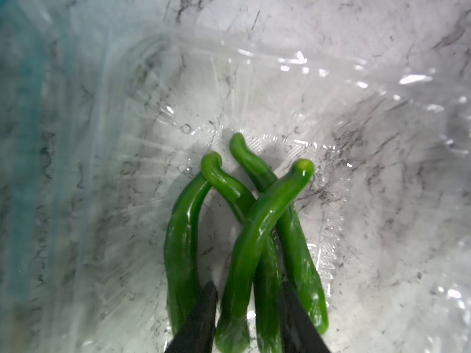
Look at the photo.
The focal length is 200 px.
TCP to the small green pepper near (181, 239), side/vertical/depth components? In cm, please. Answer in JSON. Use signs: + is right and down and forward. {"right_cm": -3.1, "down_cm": -1.6, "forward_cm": 1.5}
